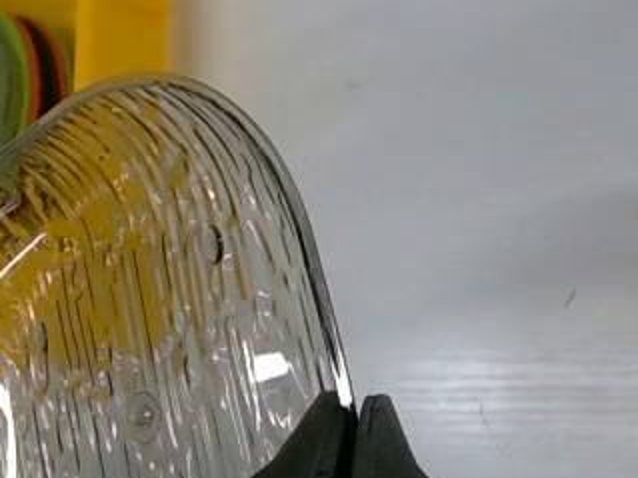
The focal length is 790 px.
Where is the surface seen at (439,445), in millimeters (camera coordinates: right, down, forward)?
(50, 86, 317)

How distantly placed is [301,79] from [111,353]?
24.3cm

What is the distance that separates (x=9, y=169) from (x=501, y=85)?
20.2cm

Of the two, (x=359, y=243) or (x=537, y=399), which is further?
(x=359, y=243)

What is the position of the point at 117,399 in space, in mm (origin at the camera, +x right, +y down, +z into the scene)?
(-47, 38, 185)

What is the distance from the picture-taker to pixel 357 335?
13.94 inches

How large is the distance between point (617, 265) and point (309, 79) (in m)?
0.185

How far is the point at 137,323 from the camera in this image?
0.603 ft

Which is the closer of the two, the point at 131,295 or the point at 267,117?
the point at 131,295

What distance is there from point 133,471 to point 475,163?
203 mm

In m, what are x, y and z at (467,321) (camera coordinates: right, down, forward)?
(0.061, 0.034, 0.319)

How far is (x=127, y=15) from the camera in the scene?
446 mm

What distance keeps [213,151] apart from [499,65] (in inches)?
7.50

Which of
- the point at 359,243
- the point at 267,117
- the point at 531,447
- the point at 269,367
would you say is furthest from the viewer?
the point at 267,117

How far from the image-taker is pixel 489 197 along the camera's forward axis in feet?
1.056

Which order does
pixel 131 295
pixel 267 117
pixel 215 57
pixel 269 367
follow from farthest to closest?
pixel 215 57 → pixel 267 117 → pixel 131 295 → pixel 269 367

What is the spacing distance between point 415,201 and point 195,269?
184 mm

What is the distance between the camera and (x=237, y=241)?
171 mm

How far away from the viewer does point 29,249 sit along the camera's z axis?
0.200 meters

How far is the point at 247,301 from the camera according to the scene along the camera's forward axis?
6.65 inches

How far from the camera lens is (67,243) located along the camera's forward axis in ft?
0.640

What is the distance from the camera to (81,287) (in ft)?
0.633

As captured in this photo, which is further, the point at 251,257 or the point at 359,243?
the point at 359,243
